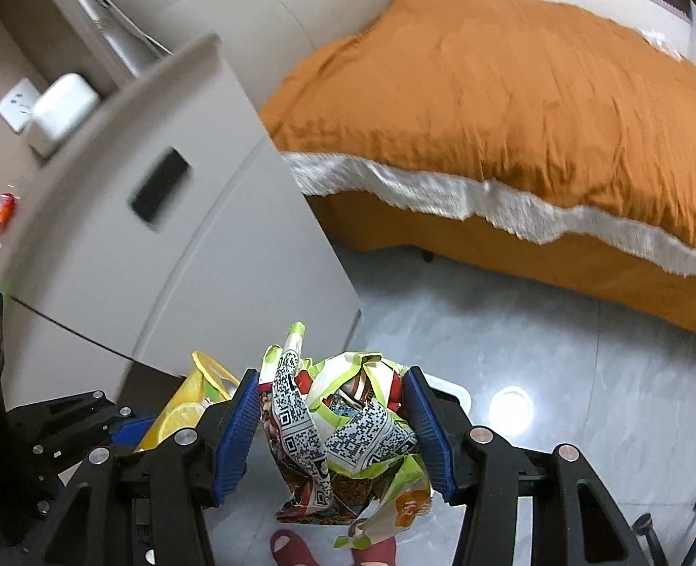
the grey floor @ (588, 374) distance to camera ... 0.627 metres.
depth order pixel (498, 449) vs the pale cabinet @ (172, 251) - farther ... The pale cabinet @ (172, 251).
estimated depth of pixel (483, 270) ... 0.863 metres.
distance from camera to pixel (414, 265) ... 0.937 metres.
more remote of pixel (426, 130) and pixel (280, 492) ... Pixel (280, 492).
distance from camera to pixel (430, 63) ... 0.549 metres.
pixel (546, 109) depth ... 0.413 metres.
